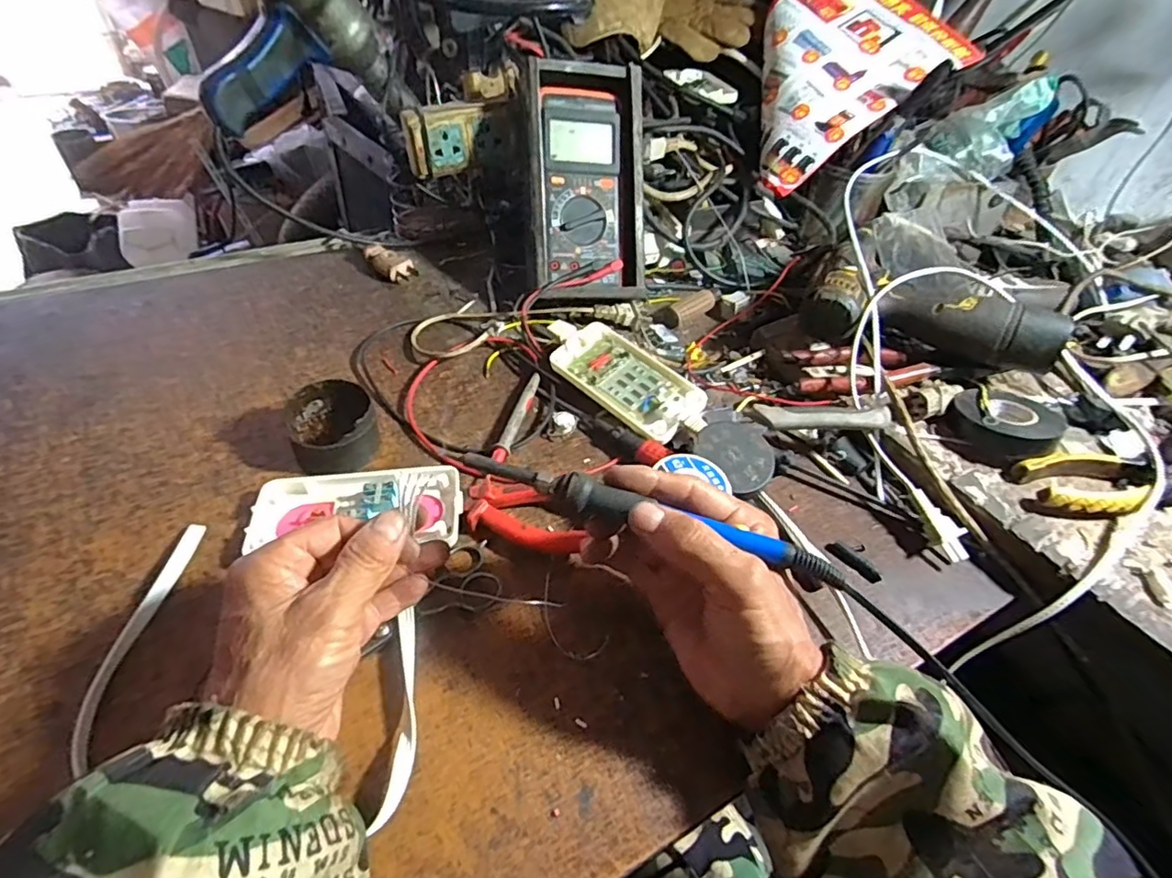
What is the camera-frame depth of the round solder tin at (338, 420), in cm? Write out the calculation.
Edge pixels: (333, 378), (332, 473)
True size across the line of sight ≈ 6.6 cm
Size in the image = √((333 − 332)² + (473 − 378)²) = 95 px
Focal length ≈ 600 px
Depth = focal length × true size / size in the image = 600 × 6.6 / 95 = 41.7 cm
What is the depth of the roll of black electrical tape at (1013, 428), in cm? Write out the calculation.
Edge pixels: (945, 411), (1056, 446)
True size across the line of sight ≈ 9.0 cm
Size in the image = √((1056 − 945)² + (446 − 411)²) = 116 px
Depth = focal length × true size / size in the image = 600 × 9.0 / 116 = 46.6 cm
